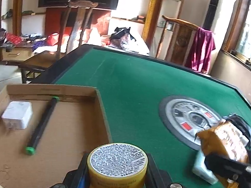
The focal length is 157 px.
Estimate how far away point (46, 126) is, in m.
0.251
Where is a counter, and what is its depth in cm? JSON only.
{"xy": [144, 78], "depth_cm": 49.6}
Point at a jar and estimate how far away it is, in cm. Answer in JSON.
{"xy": [117, 172], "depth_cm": 9.0}
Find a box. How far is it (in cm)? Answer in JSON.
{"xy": [90, 119], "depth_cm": 29.1}
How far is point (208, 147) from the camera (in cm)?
12.7
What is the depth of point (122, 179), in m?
0.086
